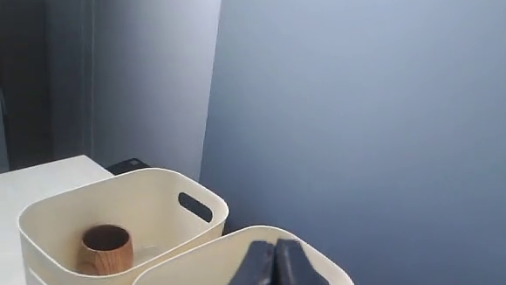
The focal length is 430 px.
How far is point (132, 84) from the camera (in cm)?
138.5
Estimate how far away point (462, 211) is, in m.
0.757
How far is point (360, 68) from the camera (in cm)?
82.4
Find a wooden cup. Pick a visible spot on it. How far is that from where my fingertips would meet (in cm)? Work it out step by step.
Where the fingertips would meet: at (276, 270), depth ≈ 12.0 cm
Wooden cup: at (105, 253), depth ≈ 57.5 cm
Ahead = object depth - fingertip depth = 57.5 - 12.0 = 45.5 cm
Right of the fingertips ≈ -22.8 cm
Down from the fingertips ≈ 9.7 cm
Total distance = √(ahead² + right² + down²) = √(45.5² + (-22.8)² + 9.7²) = 51.8 cm
